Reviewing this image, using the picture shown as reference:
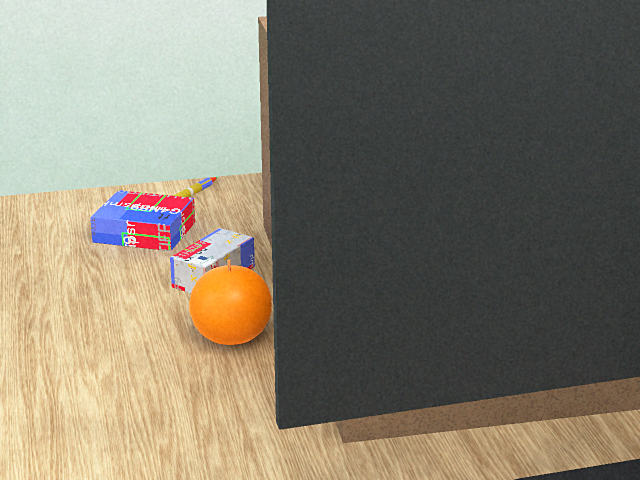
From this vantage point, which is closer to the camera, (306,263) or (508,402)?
(306,263)

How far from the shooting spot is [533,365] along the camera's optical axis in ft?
2.383

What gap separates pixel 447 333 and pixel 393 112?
139mm

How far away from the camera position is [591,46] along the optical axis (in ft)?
2.131

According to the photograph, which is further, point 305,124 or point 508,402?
point 508,402

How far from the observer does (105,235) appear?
4.078 ft

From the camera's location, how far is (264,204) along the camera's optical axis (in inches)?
49.76

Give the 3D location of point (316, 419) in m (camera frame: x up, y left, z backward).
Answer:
(-0.101, 0.002, -0.704)

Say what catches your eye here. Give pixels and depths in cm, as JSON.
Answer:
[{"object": "box", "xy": [210, 257], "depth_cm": 114.6}]

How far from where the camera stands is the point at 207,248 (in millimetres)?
1163

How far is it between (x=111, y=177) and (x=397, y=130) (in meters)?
1.099

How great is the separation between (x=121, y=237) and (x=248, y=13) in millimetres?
509

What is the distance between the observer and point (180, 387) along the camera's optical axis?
100.3cm

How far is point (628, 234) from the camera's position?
0.705 m

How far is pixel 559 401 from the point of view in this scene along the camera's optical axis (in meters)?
0.953

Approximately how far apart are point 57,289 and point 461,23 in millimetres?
639

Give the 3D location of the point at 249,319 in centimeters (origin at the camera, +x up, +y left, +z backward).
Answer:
(-6.6, 5.9, -103.3)

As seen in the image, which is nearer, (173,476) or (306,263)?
(306,263)
